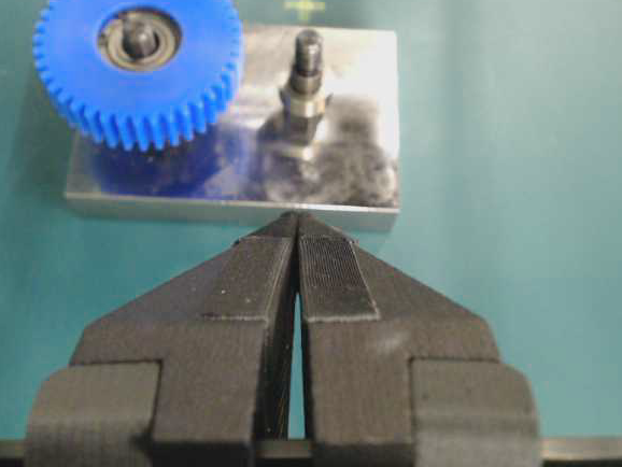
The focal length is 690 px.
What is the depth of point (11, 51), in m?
0.354
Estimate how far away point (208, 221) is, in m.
0.318
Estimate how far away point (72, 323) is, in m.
0.298
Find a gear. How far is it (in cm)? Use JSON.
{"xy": [151, 90], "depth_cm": 25.9}
